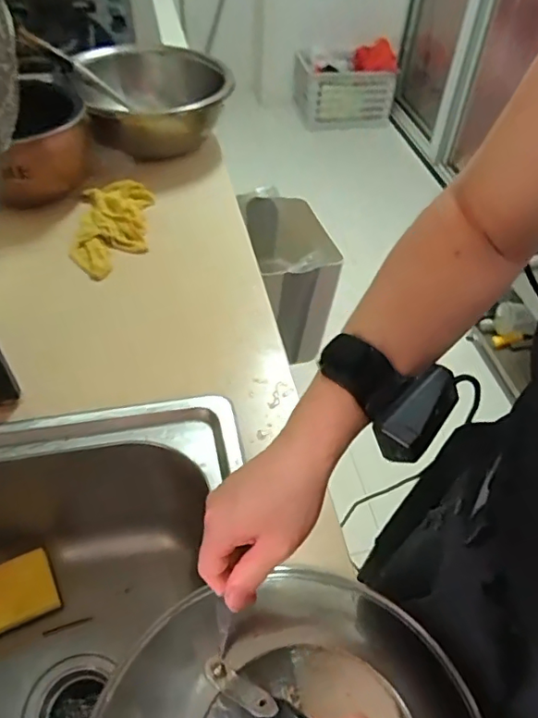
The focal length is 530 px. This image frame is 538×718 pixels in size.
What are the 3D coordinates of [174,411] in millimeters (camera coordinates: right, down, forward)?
(-102, 58, 579)

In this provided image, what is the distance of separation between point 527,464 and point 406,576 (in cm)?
19.4

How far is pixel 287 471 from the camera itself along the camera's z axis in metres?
0.360

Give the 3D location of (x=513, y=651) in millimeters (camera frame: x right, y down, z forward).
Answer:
(158, 188, 323)

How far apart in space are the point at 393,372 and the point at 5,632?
1.769 feet

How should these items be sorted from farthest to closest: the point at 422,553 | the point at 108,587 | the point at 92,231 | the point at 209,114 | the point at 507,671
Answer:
the point at 209,114
the point at 92,231
the point at 108,587
the point at 422,553
the point at 507,671

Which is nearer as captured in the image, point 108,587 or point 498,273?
point 498,273

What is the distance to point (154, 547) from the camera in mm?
642

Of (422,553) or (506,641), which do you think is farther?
(422,553)

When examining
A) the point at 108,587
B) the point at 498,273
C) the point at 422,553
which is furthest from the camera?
the point at 108,587

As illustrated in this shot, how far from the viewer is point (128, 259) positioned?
769 millimetres

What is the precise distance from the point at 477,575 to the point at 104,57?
102.5 cm

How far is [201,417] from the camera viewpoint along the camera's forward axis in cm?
57.6

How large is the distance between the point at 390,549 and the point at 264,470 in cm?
26.9

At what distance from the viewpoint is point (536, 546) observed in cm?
33.5

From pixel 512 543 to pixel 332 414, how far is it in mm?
148

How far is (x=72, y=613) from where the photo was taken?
606 mm

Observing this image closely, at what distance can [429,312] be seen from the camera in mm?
377

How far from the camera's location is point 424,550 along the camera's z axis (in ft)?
1.483

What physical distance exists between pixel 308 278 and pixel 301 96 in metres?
2.132

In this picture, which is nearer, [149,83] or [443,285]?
[443,285]

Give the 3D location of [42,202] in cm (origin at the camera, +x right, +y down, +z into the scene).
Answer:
(-33.7, -23.1, 83.1)

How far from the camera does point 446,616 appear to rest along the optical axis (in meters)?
0.391
